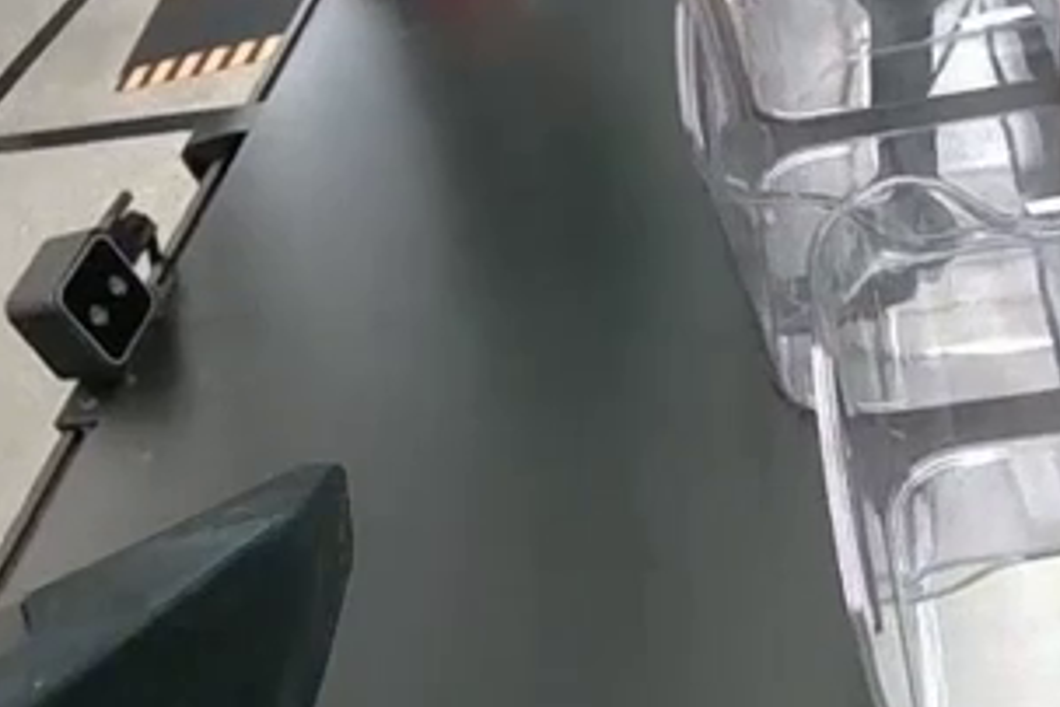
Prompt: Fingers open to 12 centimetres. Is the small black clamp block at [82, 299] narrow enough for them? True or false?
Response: true

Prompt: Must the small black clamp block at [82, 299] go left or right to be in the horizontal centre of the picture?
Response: right

